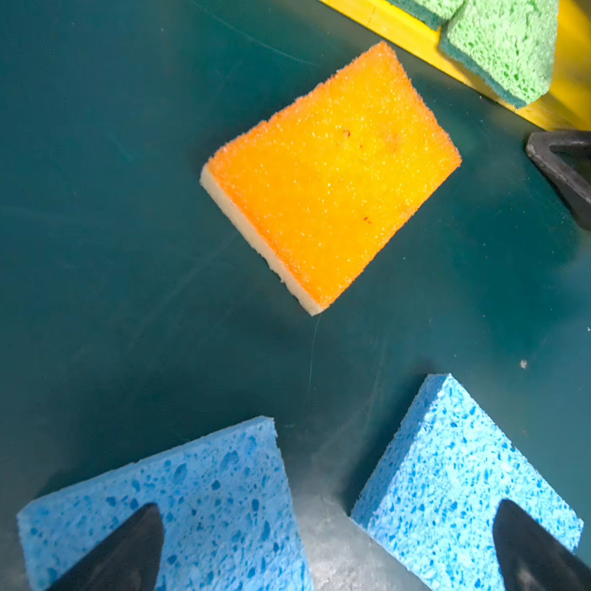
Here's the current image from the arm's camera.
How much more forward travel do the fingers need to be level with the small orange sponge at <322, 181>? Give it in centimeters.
8.4 centimeters
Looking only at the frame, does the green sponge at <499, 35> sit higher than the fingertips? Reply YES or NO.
YES
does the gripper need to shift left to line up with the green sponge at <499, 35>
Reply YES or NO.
NO
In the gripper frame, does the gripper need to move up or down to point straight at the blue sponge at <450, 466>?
down
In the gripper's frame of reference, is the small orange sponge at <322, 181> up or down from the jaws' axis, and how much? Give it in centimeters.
up 7.4 centimeters
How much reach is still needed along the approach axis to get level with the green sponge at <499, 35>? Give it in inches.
6.4 inches
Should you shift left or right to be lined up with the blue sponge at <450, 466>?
right
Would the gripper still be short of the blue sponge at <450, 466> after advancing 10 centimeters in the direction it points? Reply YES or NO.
NO
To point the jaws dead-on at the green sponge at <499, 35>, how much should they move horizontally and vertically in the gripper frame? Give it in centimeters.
right 9.6 centimeters; up 13.6 centimeters
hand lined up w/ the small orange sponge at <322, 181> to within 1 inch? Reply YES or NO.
NO
